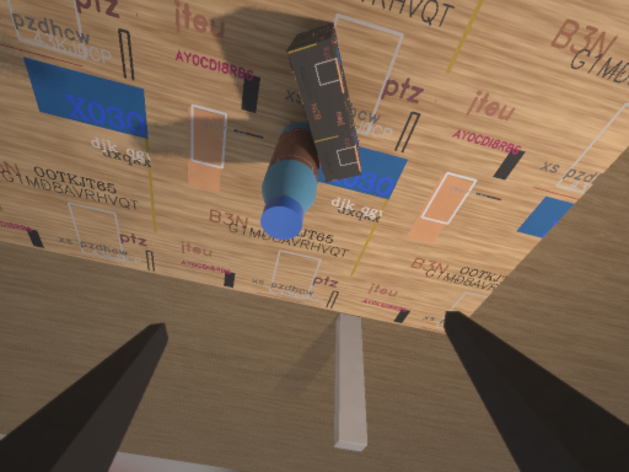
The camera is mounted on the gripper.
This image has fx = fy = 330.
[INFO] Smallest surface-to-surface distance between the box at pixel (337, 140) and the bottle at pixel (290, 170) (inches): 0.2
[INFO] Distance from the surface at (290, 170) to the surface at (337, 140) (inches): 1.8
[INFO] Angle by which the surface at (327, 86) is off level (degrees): 0
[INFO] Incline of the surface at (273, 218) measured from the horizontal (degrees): 0
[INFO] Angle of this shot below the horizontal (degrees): 50
